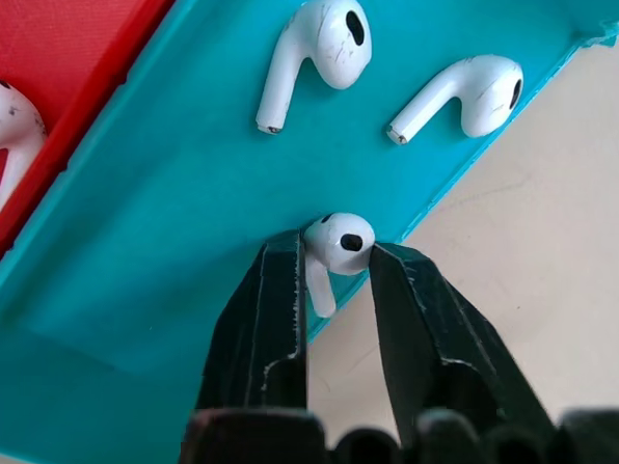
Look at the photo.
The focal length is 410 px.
Looking at this photo, is pixel (449, 115) or pixel (233, 26) farther from where the picture was taken?
a) pixel (233, 26) b) pixel (449, 115)
Answer: b
I want to know how far the earbud at (333, 249) is from the camera.
a) 6.1cm b) 14.6cm c) 9.5cm d) 4.0cm
Answer: c
Measure the straight-line distance from pixel (428, 8) to the earbud at (333, 249).
a) 3.9cm b) 5.8cm
Answer: b
I need to know which of pixel (428, 8) and pixel (440, 319) is farther from the camera.
a) pixel (440, 319) b) pixel (428, 8)
Answer: b
